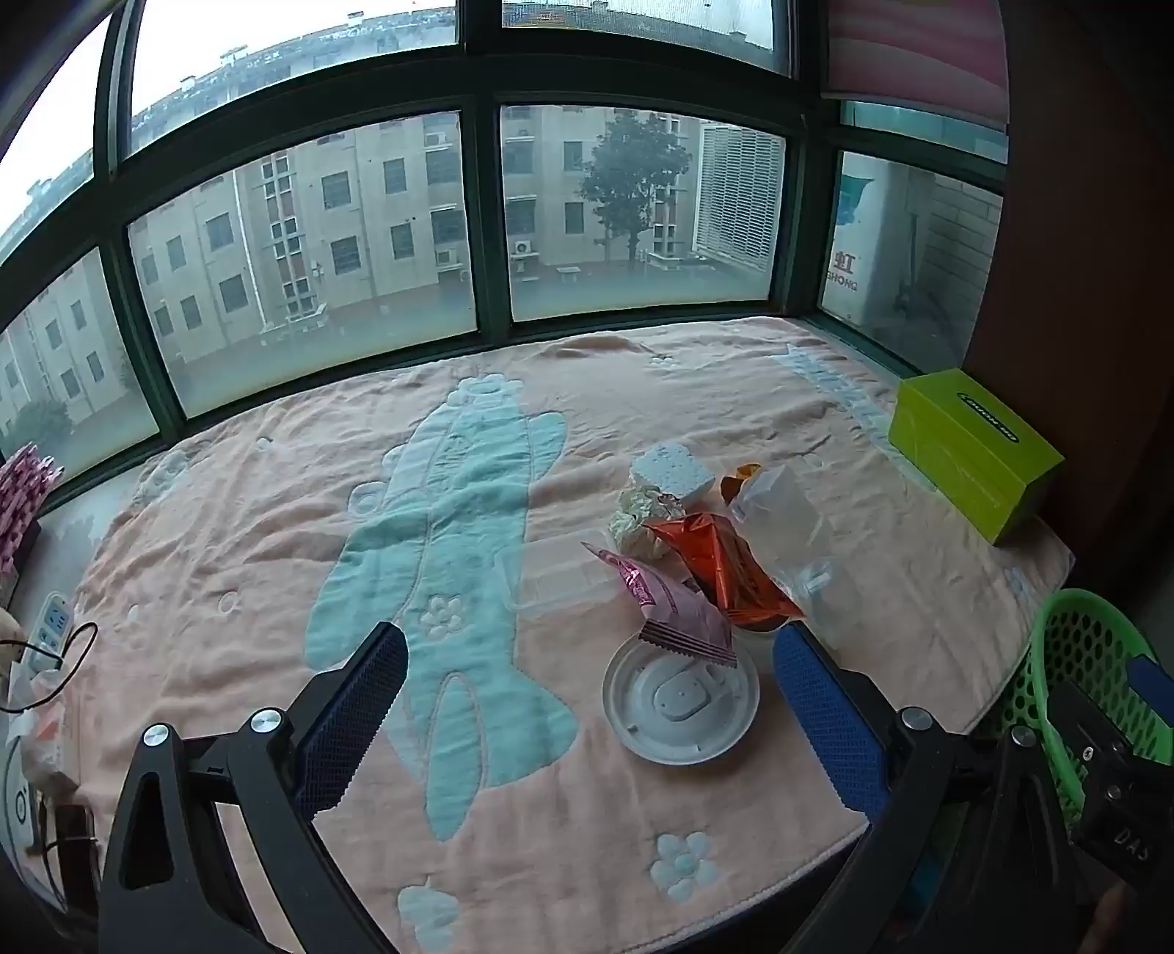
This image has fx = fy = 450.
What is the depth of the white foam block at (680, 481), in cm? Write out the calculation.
Physical span ≈ 6.6 cm
Edges: (646, 451), (699, 499)
Span in pixels = sqrt((699 - 646)^2 + (499 - 451)^2) = 72 px
Depth = focal length * physical span / span in pixels = 450 * 6.6 / 72 = 41.2 cm
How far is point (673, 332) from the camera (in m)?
0.72
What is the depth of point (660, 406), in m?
0.53
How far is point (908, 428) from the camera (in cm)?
44.0
